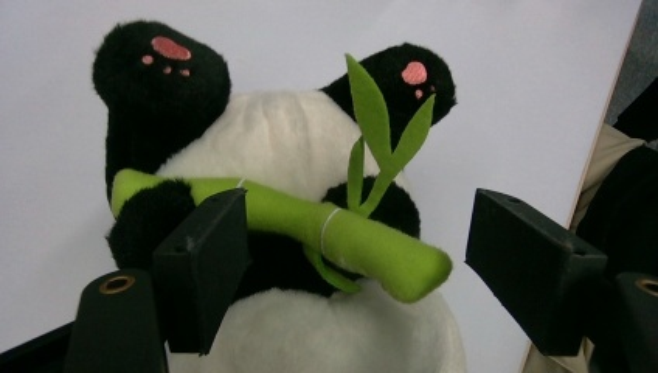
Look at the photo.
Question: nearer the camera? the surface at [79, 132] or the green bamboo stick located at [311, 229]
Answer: green bamboo stick located at [311, 229]

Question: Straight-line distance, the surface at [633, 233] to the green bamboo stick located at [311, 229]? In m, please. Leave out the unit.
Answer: 0.351

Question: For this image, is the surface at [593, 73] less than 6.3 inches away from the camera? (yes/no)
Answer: No

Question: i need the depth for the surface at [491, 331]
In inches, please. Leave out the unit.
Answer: 8.6

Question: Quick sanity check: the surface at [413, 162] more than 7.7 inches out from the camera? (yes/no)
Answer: Yes

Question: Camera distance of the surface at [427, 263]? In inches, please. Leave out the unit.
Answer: 3.7

